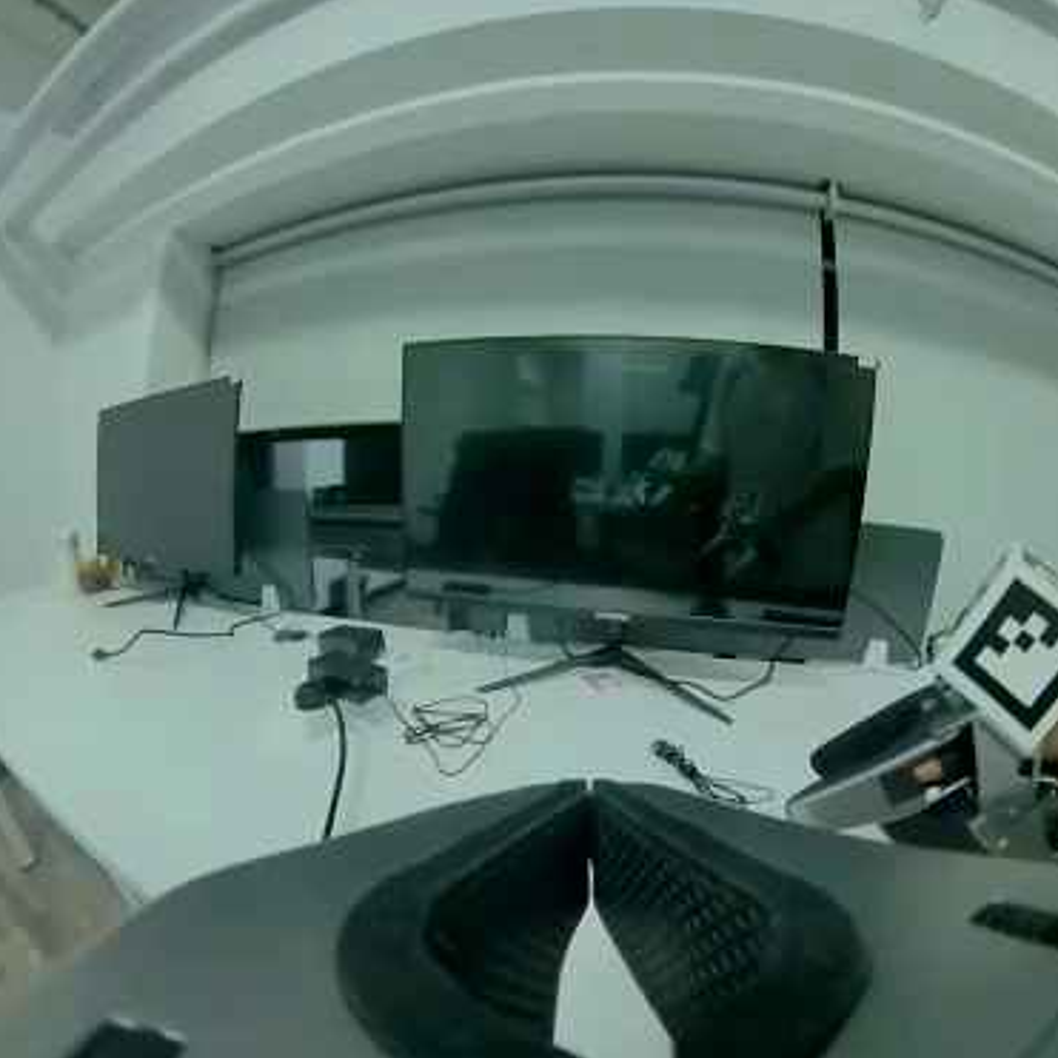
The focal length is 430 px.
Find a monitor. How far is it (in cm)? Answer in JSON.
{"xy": [580, 477], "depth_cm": 53.9}
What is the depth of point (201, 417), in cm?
64.4
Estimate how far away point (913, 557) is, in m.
0.61
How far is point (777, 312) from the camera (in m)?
0.83
